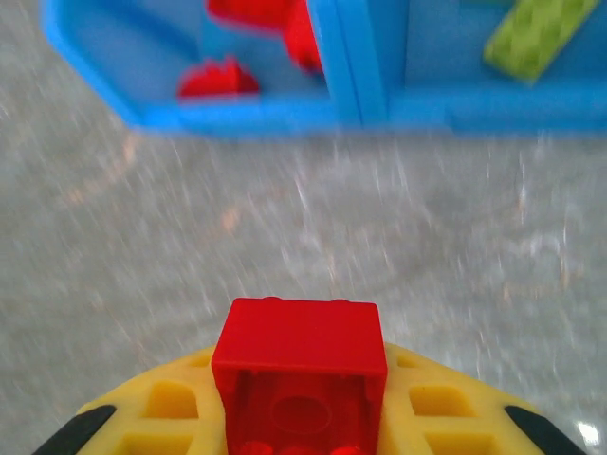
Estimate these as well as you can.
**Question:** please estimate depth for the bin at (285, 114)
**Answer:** Estimated at 20.0 centimeters.

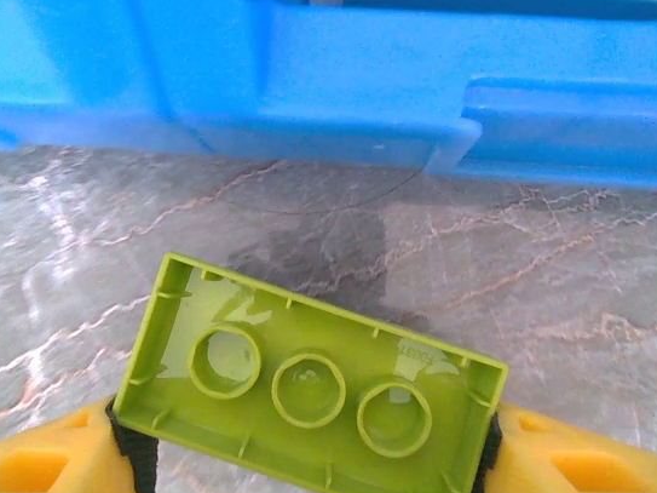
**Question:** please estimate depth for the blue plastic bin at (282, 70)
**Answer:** Estimated at 6.1 centimeters.

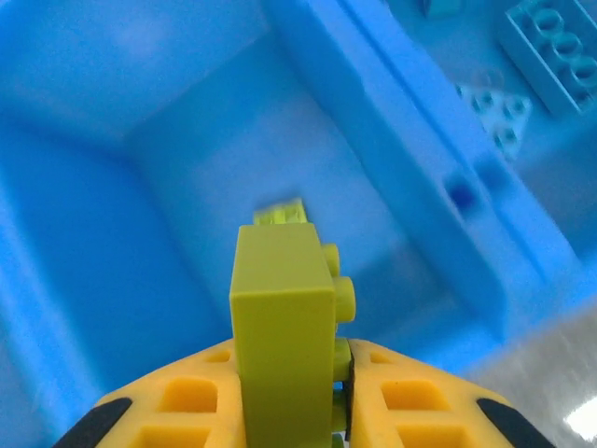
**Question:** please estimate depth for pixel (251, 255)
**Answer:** Estimated at 7.5 centimeters.

